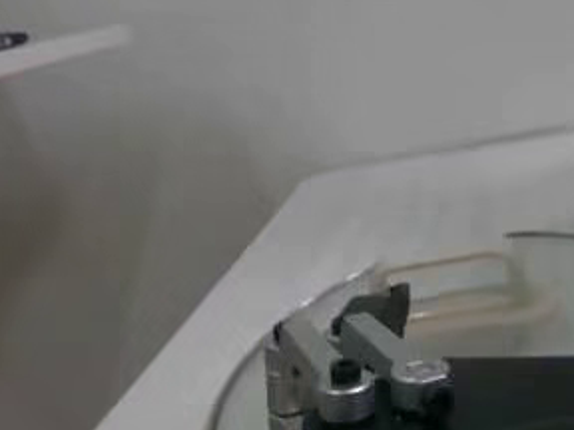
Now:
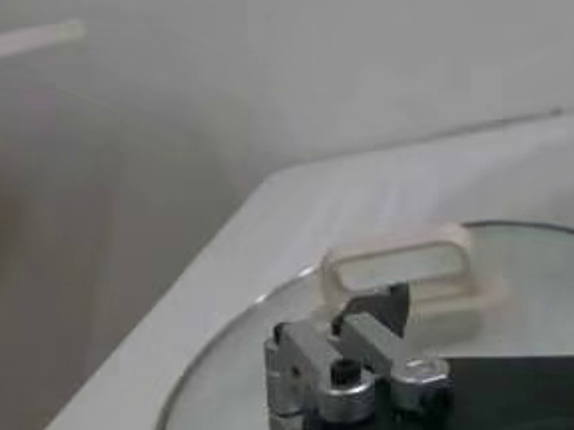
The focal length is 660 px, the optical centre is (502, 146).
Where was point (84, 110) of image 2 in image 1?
[127, 114]
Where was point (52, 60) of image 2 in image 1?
[98, 66]
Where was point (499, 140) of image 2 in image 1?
[532, 151]
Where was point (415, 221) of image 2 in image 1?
[452, 231]
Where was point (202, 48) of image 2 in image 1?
[242, 56]
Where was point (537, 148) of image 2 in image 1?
[571, 159]
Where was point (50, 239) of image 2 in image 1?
[91, 240]
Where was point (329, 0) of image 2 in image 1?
[368, 11]
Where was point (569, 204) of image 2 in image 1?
out of view
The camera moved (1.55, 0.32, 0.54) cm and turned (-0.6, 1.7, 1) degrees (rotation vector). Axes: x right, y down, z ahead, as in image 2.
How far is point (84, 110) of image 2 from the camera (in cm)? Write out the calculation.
In image 1: (127, 114)
Lens distortion: small
With the camera's turn undone = (127, 114) rotated by (0.6, -1.7, -1) degrees = (100, 113)
Shift in x = 100 - 84 = 16 px
Pixels from centre = 100 - 502 = -402 px
Depth = (focal length × move right - pixels from centre × move ahead) / shift = (660 × 1.55 - (-402) × 0.54) / 16 = (1023 - (-217.08)) / 16 = 1240.08 / 16 = 77.5 cm
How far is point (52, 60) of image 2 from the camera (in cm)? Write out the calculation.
In image 1: (98, 66)
Lens distortion: small
With the camera's turn undone = (98, 66) rotated by (0.6, -1.7, -1) degrees = (69, 65)
Shift in x = 69 - 52 = 17 px
Pixels from centre = 69 - 502 = -433 px
Depth = (focal length × move right - pixels from centre × move ahead) / shift = (660 × 1.55 - (-433) × 0.54) / 17 = (1023 - (-233.82)) / 17 = 1256.82 / 17 = 73.9 cm
